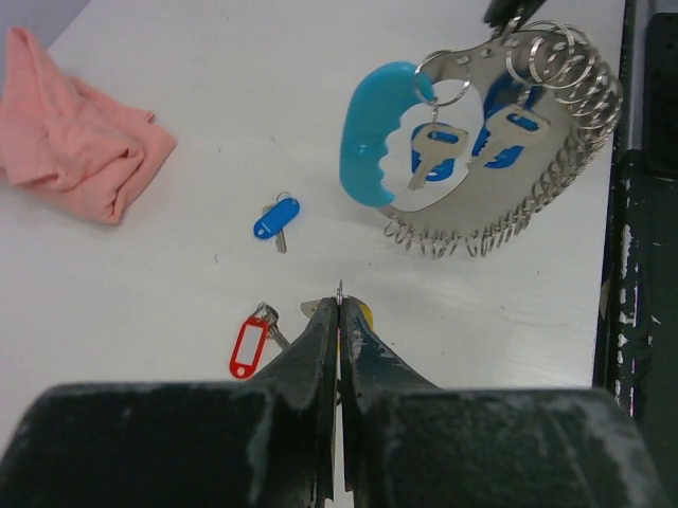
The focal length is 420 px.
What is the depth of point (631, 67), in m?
0.393
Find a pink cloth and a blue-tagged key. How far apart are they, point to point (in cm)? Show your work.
Pink cloth: pixel (83, 150), depth ≈ 37.6 cm
Blue-tagged key: pixel (286, 209), depth ≈ 36.8 cm
Difference in the image plane ≈ 19.7 cm
Depth difference = 37.6 - 36.8 = 0.8 cm
Straight-line distance = √(difference in the image plane² + depth difference²) = √(19.7² + 0.8²) = 19.7 cm
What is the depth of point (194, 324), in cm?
33.7
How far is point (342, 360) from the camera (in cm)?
9.2
